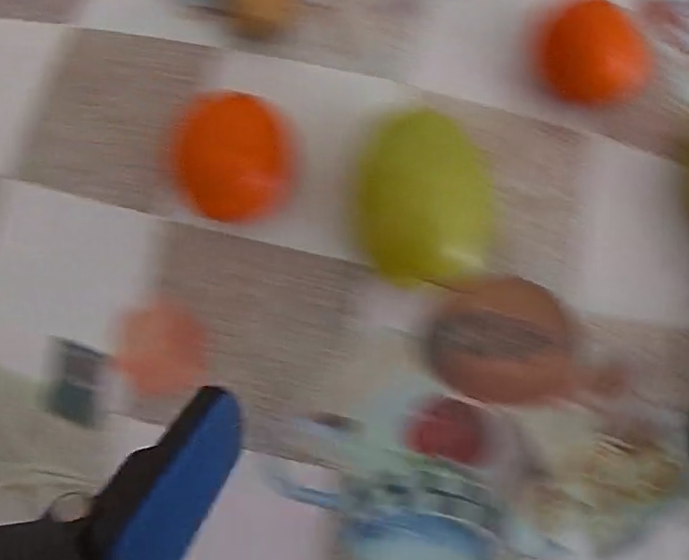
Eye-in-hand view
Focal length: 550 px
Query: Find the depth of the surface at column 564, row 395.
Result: It's 0.158 metres away.
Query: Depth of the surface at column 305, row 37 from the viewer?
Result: 0.174 metres from the camera.
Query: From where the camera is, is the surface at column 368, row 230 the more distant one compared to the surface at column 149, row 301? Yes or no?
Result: No.
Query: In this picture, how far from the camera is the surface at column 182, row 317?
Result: That's 0.161 metres.
